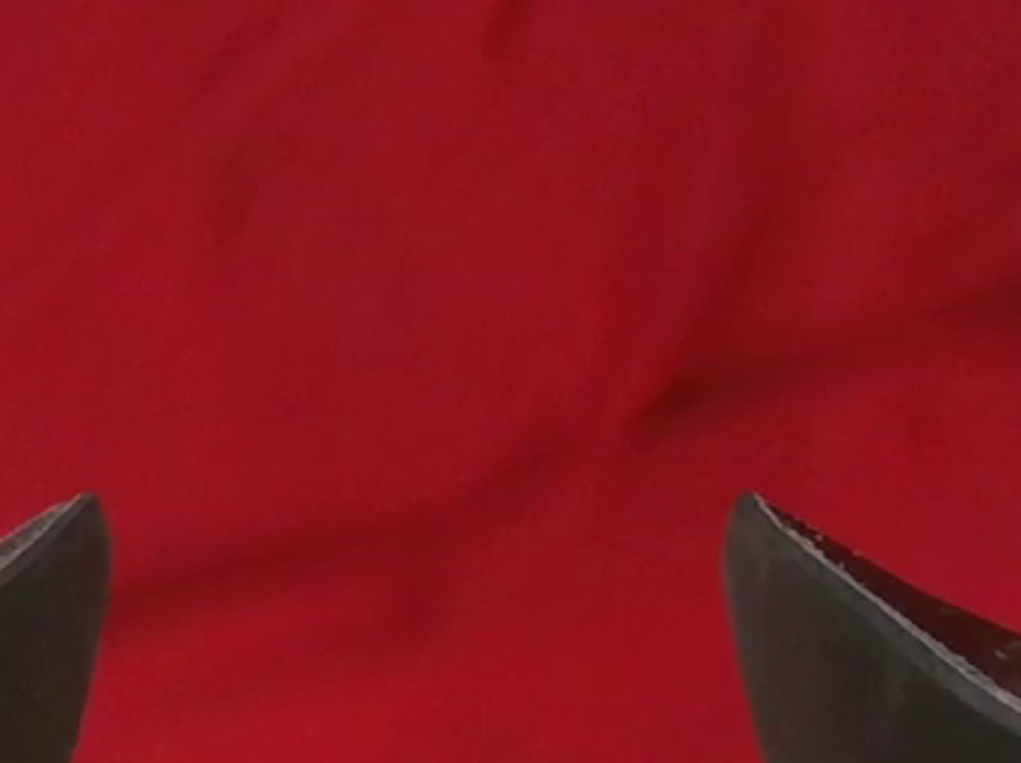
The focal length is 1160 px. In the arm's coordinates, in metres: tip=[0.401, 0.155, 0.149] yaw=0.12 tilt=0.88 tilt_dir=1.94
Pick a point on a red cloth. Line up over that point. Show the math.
Red cloth: at (581, 119)
Where the gripper would land: (579, 446)
Gap right in the image ≈ 0.002 m
Gap up in the image ≈ 0.076 m
Image right, in the arm's axes = (cos(yaw), sin(yaw)) = (cos(0.12), sin(0.12)) = (0.993, 0.120)
Image up, in the arm's axes = (-sin(yaw), cos(yaw)) = (-0.120, 0.993)
Move = gap right × image right + gap up × image up = 0.002 × (0.993, 0.120) + 0.076 × (-0.120, 0.993) = (-0.007, 0.076) m
New position = tip + move = (0.401, 0.155) + (-0.007, 0.076) = (0.394, 0.231) m
Distance to move = √((-0.007)² + 0.076²) = 0.076 m
Lined up to begin with (within 0.02 m)? 0.076 ≥ 0.02, so no
